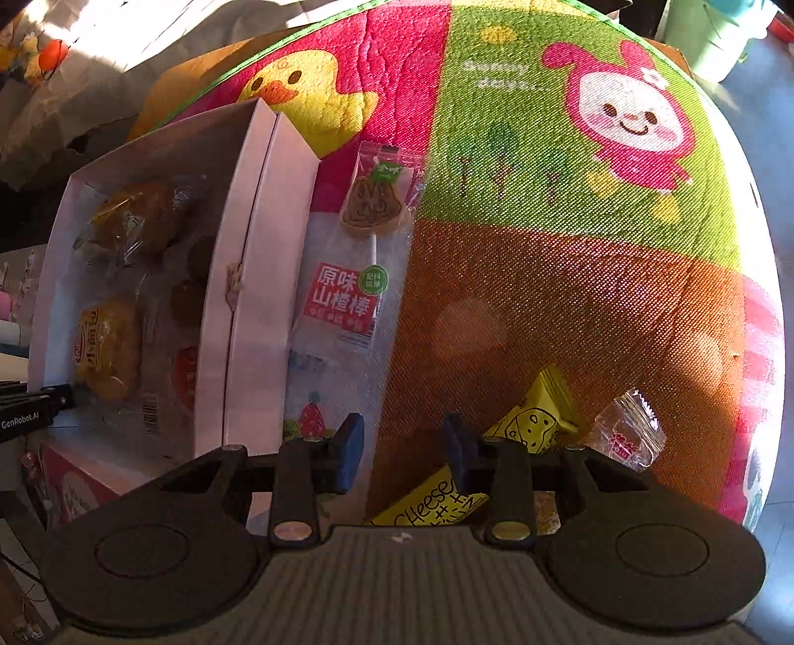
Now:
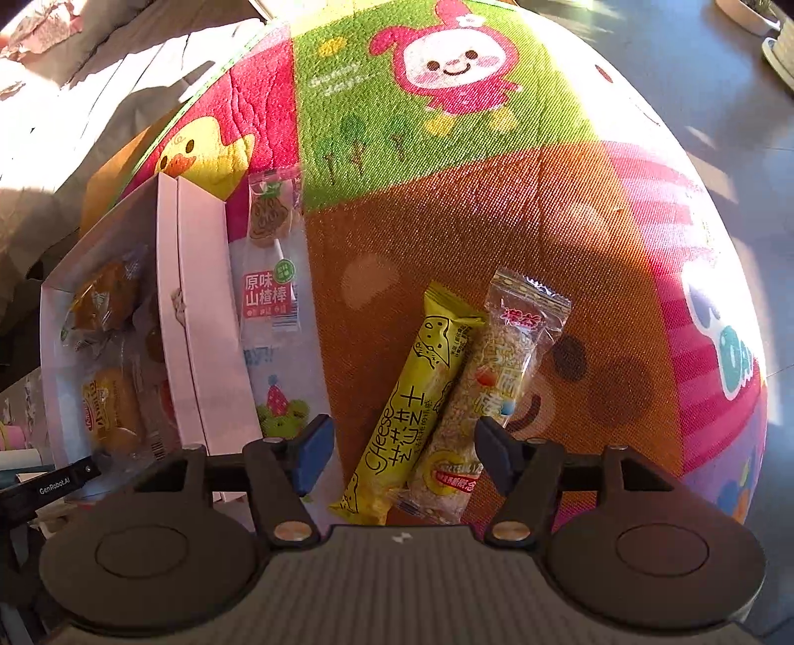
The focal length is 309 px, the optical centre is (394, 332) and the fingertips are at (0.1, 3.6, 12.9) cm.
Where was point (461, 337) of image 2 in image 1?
[553, 439]
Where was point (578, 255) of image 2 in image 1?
[688, 391]
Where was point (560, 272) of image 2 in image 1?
[667, 402]
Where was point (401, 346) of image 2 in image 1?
[479, 419]
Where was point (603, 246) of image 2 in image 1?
[711, 390]
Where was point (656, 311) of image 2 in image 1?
[723, 467]
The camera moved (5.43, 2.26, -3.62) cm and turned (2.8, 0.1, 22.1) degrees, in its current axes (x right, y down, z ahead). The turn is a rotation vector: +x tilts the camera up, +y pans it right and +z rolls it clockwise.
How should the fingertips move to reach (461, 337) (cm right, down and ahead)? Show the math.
Match in image 1: (553, 439)
Lens distortion: too large to triangulate
Depth ≈ 14.5 cm
Right of the camera = (x − centre x) × depth / focal length = (461 − 394) × 14.5 / 309 = 3.1 cm
Down from the camera = (y − centre y) × depth / focal length = (337 − 332) × 14.5 / 309 = 0.2 cm
From the fingertips = (right, down, depth) − fingertips = (3.1, 0.2, 14.5) − (0.1, 3.6, 12.9) = (3.0, -3.4, 1.6) cm
Is that point where the fingertips would close? no
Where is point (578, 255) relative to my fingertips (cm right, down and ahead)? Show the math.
Match in image 1: (688, 391)
Lens distortion: too large to triangulate
Depth ≈ 15.2 cm
Right of the camera ≈ 10.6 cm
Down from the camera ≈ -4.4 cm
From the fingertips = (right, down, depth) − fingertips = (10.6, -4.4, 15.2) − (0.1, 3.6, 12.9) = (10.5, -8.0, 2.3) cm
Is that point where the fingertips would close? no
